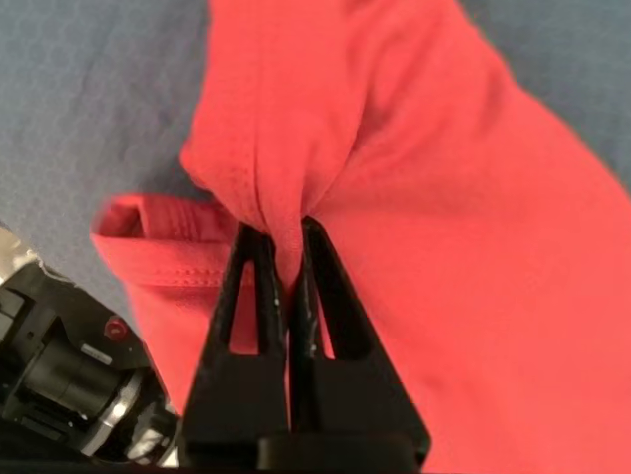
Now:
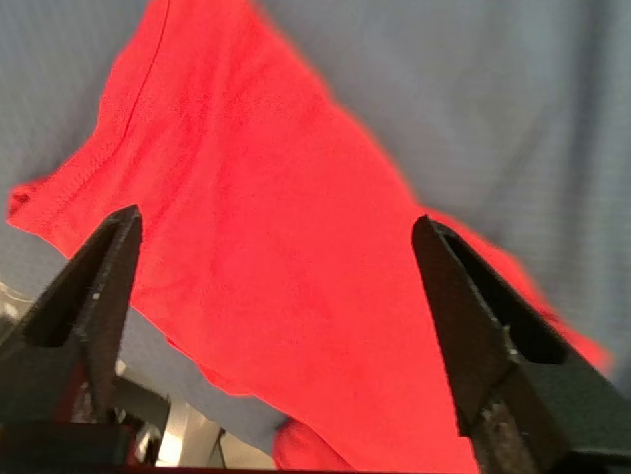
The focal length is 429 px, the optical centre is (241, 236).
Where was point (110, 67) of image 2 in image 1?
out of view
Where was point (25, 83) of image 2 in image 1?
out of view
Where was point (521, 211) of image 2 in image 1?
out of view
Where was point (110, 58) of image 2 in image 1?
out of view
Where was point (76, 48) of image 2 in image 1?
out of view
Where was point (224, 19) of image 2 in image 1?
out of view
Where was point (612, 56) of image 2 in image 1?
out of view
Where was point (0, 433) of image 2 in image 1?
on the gripper
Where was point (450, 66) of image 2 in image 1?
out of view
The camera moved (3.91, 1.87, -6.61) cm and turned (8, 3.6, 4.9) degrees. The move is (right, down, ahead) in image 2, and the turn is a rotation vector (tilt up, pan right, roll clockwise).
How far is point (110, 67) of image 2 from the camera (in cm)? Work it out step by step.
Same point in image 1: out of view, so can't triangulate
Depth by eye ≈ 20.3 cm
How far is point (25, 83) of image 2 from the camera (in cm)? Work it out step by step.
Same point in image 1: out of view, so can't triangulate
Depth by eye ≈ 19.9 cm
